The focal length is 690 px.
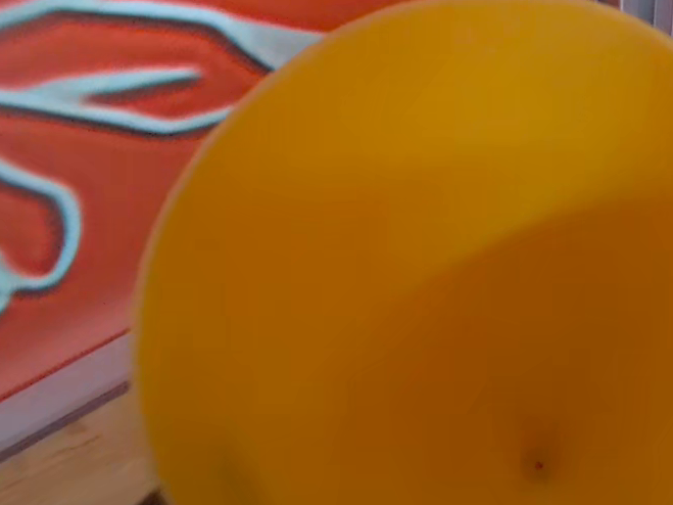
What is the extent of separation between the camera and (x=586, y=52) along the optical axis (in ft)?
0.35

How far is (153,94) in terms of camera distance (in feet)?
0.85

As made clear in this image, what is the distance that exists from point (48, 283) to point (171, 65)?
0.10 meters

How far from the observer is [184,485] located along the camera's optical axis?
93 mm

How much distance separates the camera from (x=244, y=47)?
257 mm

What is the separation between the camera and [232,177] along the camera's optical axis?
0.11 metres

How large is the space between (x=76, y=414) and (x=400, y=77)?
23.2cm

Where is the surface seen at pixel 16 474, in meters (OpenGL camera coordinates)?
(-0.098, -0.065, -0.297)

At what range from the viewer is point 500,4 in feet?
0.36

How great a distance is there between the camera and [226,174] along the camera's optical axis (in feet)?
0.37

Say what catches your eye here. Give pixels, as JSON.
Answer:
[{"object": "yellow goblet", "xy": [466, 307]}]

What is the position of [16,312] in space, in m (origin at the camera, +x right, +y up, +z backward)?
(-0.108, -0.015, -0.311)

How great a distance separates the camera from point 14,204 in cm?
27.7
